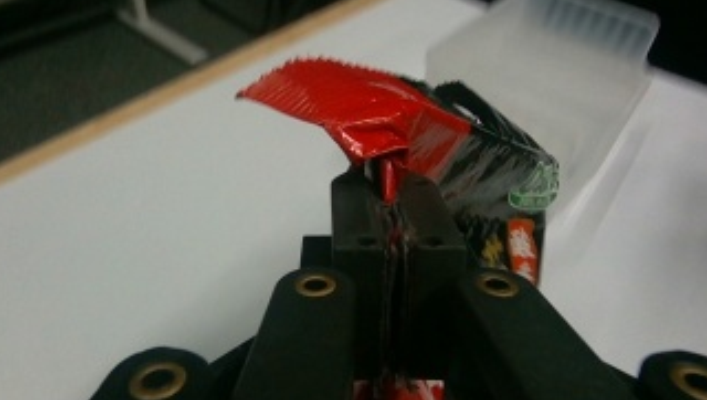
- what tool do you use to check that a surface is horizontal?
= A spirit level
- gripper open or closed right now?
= Closed on a packet
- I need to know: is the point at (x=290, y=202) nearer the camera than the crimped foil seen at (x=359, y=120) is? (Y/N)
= N.
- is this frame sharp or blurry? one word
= Blurry
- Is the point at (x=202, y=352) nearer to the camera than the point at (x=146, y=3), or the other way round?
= point at (x=202, y=352)
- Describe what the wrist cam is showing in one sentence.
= A black gripper is pinching a shiny red and black packet above a white table, with a translucent plastic container behind it.
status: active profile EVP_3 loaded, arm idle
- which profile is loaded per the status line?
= EVP_3
